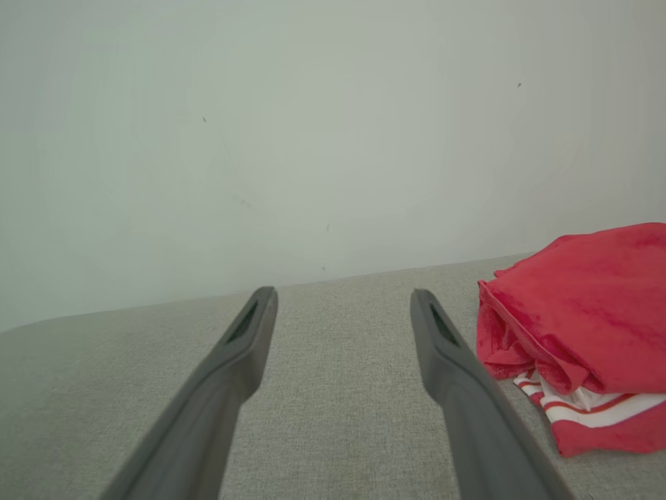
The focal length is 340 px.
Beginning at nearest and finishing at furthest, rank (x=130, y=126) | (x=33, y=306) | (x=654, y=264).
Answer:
(x=654, y=264) → (x=130, y=126) → (x=33, y=306)

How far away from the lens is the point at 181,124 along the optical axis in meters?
0.687

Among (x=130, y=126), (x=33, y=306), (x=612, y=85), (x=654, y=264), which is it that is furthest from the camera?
(x=33, y=306)

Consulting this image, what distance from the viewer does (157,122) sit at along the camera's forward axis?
69.2 cm

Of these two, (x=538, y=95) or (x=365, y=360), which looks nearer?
(x=365, y=360)

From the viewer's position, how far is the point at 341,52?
1.995ft

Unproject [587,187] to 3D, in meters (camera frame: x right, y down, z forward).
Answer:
(0.469, -0.115, 0.612)

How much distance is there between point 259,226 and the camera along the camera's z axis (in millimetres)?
728

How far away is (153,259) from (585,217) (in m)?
0.907

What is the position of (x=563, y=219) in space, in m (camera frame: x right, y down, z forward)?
(0.441, -0.060, 0.636)

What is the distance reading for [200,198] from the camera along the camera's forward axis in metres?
0.728

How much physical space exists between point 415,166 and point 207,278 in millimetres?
513

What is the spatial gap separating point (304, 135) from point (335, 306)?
39.5 centimetres

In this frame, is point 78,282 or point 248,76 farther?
point 78,282

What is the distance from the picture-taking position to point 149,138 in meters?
0.704

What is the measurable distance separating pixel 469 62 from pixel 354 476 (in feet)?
2.068

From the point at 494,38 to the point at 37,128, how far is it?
0.890m

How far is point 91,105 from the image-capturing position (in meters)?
0.698

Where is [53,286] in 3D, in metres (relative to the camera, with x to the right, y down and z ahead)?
(-0.702, 0.092, 0.868)

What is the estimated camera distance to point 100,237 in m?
0.795

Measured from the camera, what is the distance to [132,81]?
67.4 centimetres

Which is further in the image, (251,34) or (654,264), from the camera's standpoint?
(251,34)

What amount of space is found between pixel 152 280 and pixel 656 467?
34.91 inches
